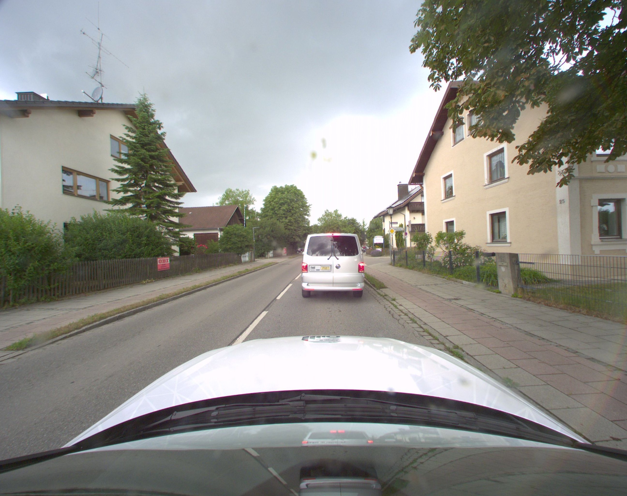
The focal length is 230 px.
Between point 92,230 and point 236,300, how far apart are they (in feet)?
26.8

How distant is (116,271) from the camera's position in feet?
28.9

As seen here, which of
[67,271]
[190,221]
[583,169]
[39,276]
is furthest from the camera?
[190,221]

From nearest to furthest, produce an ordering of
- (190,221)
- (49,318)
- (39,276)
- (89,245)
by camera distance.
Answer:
(49,318) < (39,276) < (89,245) < (190,221)

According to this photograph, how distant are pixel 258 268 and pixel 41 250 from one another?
1142 centimetres

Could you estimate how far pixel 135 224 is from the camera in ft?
34.7

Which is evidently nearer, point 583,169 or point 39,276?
point 39,276

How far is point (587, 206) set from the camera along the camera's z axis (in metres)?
7.96

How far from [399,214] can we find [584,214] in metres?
29.6

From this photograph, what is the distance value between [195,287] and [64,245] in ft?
12.2

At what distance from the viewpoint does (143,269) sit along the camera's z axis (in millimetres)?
10096

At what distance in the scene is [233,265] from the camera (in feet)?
66.4

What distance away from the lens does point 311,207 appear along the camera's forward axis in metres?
51.9

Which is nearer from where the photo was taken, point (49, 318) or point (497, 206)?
point (49, 318)

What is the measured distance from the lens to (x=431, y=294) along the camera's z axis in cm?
693

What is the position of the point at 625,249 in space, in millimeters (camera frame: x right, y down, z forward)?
(10518, 91, 8014)

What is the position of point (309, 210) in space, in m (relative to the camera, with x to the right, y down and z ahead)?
(-1.76, -7.71, 50.41)

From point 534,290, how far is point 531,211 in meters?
4.81

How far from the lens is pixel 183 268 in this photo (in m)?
13.1

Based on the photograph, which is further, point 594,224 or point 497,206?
point 497,206

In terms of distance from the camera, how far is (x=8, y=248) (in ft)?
19.2

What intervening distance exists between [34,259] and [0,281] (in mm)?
760

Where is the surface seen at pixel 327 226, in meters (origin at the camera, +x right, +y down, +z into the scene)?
(3.11, -6.56, 78.43)
